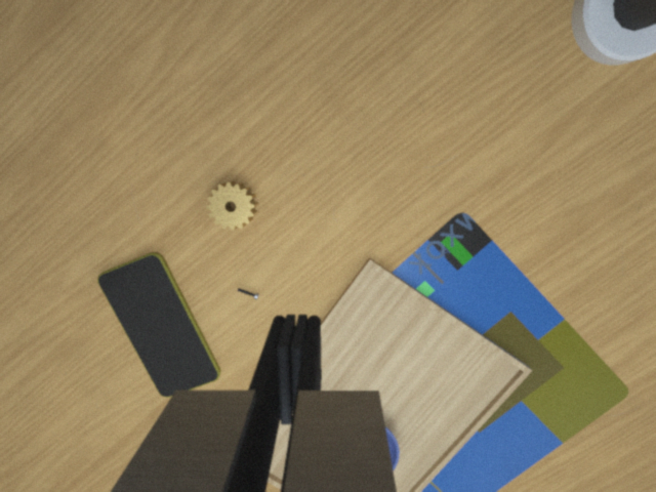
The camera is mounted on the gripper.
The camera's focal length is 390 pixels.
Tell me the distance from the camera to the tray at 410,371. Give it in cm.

43

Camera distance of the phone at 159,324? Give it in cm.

42

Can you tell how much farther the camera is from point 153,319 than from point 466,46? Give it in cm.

6

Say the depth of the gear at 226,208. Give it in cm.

38

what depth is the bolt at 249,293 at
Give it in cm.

42

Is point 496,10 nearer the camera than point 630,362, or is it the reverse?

point 496,10

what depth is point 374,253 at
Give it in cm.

41

